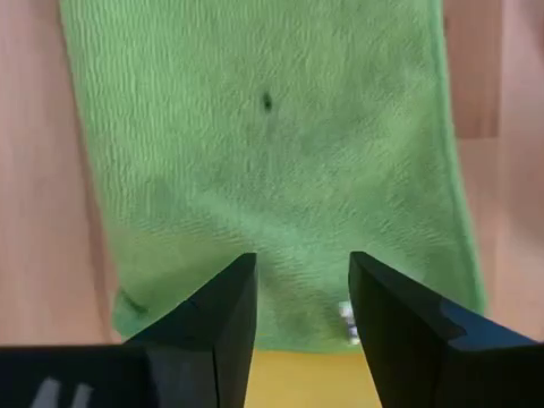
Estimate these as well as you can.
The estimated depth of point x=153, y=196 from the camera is 14.9 centimeters.
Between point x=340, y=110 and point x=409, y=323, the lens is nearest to point x=409, y=323.
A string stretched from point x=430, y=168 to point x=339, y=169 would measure 3.6 centimeters.
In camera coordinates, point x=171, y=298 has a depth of 15.6 centimeters.
